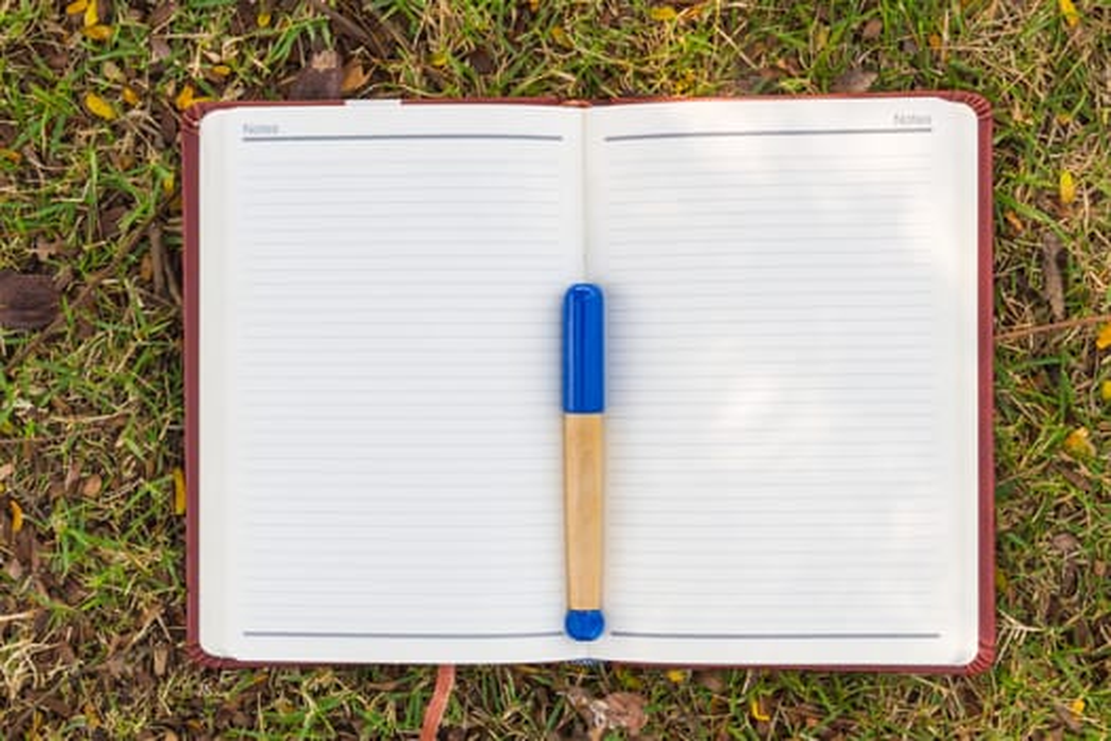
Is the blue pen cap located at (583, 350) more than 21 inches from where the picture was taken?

yes

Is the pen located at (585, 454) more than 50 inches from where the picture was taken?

no

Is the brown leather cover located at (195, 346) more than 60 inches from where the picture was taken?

no

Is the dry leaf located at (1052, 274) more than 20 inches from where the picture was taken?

yes

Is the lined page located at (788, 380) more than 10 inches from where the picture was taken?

yes

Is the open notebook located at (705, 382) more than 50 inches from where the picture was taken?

no

